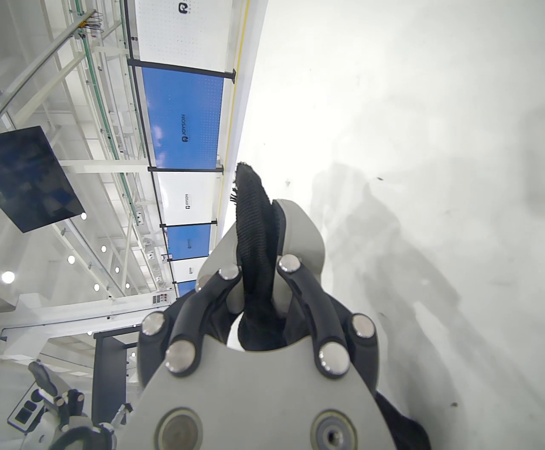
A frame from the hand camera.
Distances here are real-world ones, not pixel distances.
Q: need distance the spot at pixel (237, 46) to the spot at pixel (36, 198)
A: 3.01 m
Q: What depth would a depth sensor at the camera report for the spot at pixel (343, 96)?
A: 0.13 m
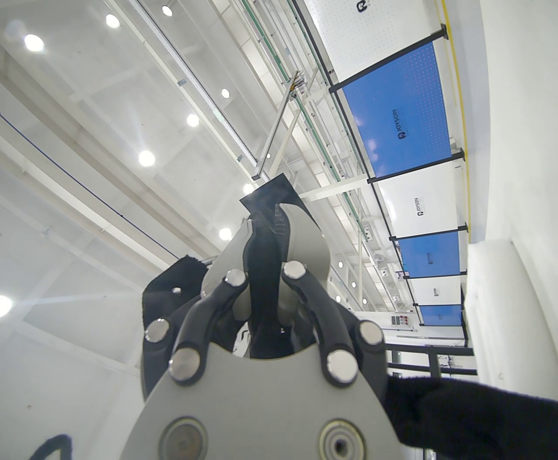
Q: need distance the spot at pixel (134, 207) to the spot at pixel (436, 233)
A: 4.79 m
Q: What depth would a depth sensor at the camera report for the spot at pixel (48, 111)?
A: 2.19 m
